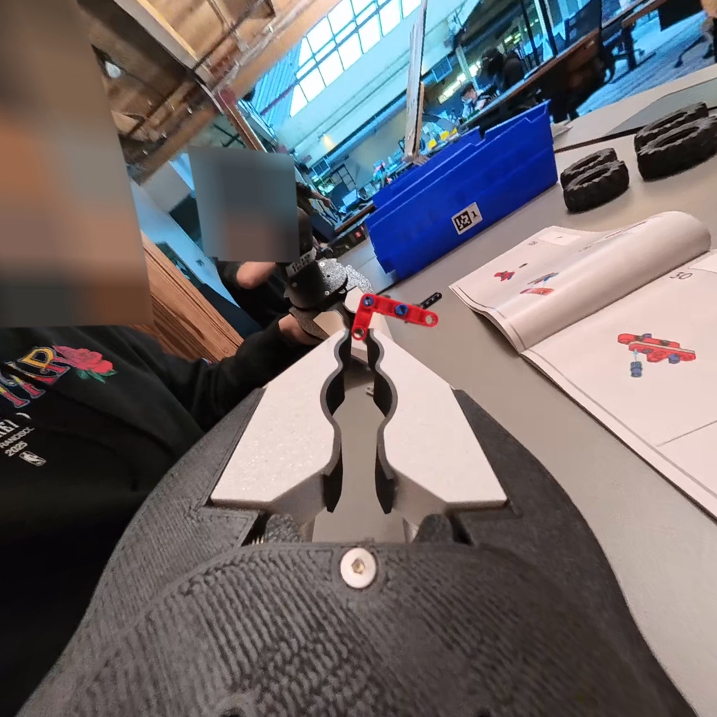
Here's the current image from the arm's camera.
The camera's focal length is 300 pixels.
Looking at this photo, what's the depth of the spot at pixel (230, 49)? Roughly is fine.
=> 395 cm
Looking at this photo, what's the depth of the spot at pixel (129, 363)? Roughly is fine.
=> 37 cm
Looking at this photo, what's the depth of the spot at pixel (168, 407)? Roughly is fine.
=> 35 cm
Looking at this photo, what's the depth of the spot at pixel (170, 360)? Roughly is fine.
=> 44 cm
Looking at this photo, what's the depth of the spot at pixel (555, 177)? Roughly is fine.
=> 44 cm
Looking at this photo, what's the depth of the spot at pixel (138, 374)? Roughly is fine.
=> 36 cm
